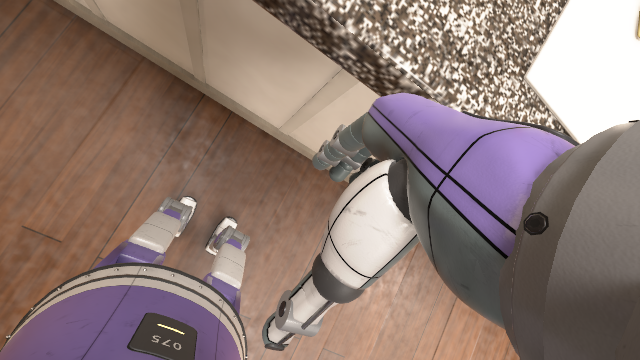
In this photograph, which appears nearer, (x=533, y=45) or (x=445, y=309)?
(x=533, y=45)

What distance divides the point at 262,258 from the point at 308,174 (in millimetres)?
472

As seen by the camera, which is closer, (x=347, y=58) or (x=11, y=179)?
(x=347, y=58)

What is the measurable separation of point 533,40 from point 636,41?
24.7 centimetres

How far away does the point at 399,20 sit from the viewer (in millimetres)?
345

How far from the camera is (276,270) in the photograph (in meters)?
1.427

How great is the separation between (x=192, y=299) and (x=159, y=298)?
4.8 centimetres

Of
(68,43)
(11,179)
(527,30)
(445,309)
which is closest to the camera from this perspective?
(527,30)

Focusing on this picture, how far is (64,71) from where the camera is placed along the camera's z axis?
3.817 ft

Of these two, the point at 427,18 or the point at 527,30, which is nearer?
the point at 427,18

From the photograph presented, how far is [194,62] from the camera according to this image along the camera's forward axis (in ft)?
3.534

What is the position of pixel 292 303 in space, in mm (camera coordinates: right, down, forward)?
(-12, 54, 126)

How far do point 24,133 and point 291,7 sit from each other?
1.349m

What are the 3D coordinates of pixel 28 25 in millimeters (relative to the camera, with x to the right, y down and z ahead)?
(-1134, -601, 1129)

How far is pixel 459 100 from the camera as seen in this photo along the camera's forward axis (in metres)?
0.373

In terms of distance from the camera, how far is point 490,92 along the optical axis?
39.1 centimetres

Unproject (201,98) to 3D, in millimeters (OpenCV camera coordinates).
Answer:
(-544, -374, 1333)

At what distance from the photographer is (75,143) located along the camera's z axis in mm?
1169

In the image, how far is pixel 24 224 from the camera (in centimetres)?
110.8

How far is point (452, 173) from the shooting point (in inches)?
2.69

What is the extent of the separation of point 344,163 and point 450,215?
0.152m

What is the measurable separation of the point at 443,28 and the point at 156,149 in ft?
4.107

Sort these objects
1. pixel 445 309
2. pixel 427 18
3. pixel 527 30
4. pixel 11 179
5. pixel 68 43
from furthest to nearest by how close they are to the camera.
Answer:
pixel 445 309 > pixel 68 43 > pixel 11 179 > pixel 527 30 > pixel 427 18
